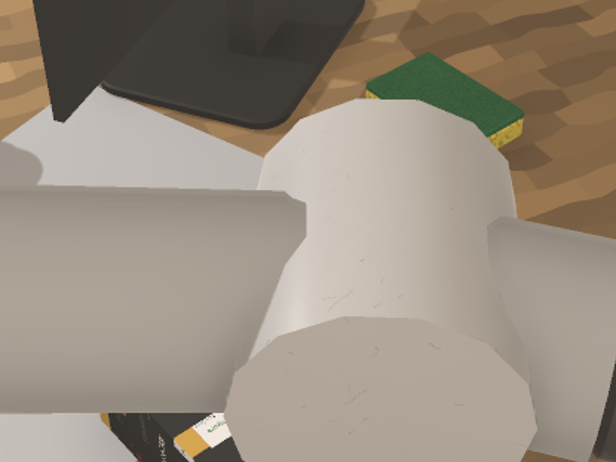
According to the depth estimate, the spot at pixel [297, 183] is 0.38m from the camera.
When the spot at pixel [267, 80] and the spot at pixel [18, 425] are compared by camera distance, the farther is the spot at pixel [267, 80].
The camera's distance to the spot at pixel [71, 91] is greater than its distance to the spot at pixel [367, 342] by 0.49m.
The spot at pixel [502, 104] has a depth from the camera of 0.98m.
